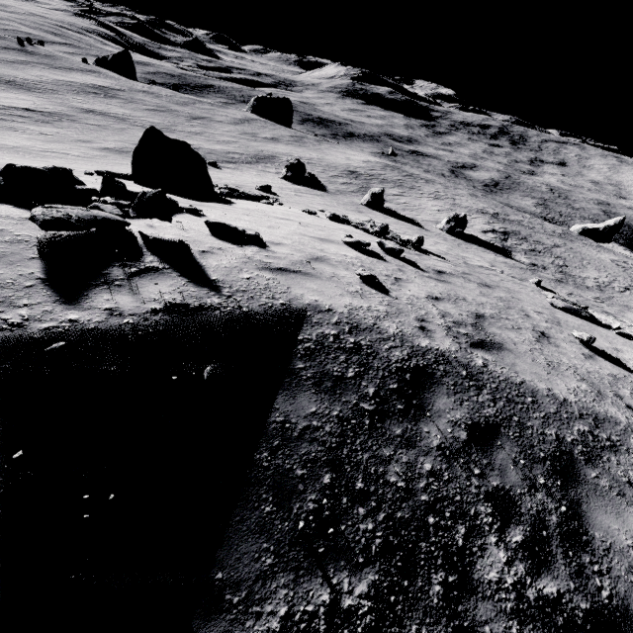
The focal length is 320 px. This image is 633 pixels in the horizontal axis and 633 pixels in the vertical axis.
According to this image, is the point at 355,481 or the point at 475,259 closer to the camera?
the point at 355,481

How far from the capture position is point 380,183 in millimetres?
46938

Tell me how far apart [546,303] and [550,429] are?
1117 centimetres

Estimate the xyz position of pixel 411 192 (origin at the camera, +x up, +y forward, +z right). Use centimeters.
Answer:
(1802, 4594, 1385)

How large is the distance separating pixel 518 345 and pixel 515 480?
3.77m

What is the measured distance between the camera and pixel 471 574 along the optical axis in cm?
287

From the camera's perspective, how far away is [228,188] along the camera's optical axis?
58.4ft

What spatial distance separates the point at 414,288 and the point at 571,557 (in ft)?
18.8

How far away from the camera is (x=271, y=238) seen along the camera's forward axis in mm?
8016

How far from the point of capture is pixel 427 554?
2.92 metres

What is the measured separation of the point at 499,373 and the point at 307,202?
2515 cm

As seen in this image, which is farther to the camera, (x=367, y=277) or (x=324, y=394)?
(x=367, y=277)

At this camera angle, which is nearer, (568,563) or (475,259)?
(568,563)

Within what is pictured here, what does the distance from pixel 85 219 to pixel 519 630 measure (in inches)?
265

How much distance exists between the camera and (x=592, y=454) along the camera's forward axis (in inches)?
176

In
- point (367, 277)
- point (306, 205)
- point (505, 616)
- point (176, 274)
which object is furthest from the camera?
point (306, 205)

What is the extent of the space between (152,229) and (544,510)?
7.18 meters

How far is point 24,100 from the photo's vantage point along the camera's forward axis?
4469cm

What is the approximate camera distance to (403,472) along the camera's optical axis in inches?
136

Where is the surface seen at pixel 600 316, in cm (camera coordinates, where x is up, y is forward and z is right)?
(-2, 1348, 1211)

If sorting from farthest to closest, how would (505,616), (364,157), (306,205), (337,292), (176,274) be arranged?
(364,157) > (306,205) > (337,292) > (176,274) > (505,616)

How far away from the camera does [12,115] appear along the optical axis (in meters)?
37.2

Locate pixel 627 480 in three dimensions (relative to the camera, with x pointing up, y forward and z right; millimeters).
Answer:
(-2200, 4254, 4181)
